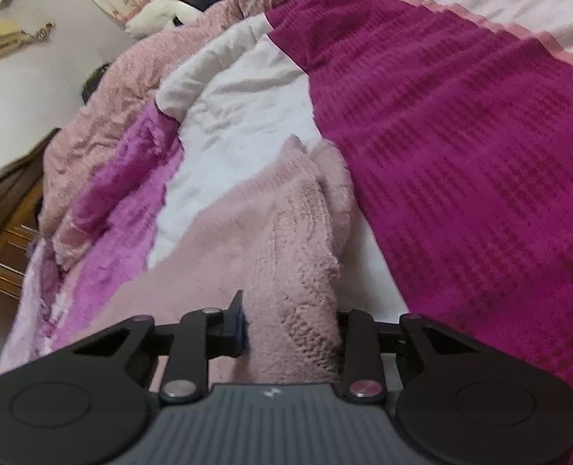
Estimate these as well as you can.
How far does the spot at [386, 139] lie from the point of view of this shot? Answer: About 8.2 inches.
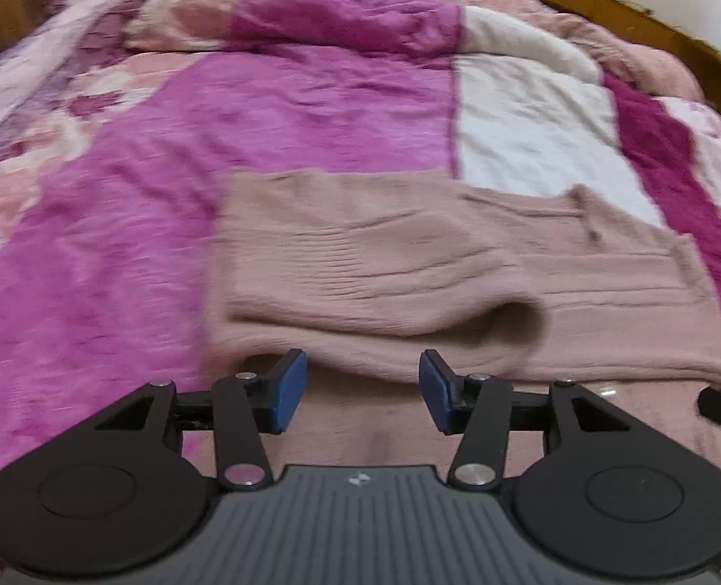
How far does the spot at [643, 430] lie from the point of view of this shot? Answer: About 2.5 inches.
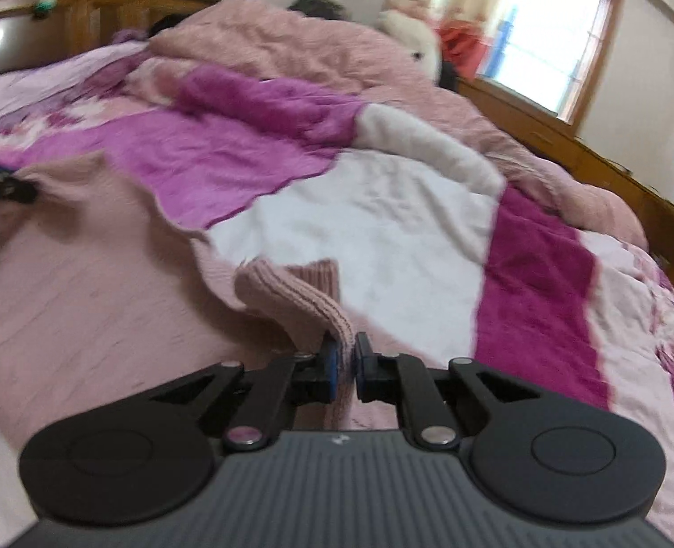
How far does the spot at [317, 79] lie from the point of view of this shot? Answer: About 29.0 inches.
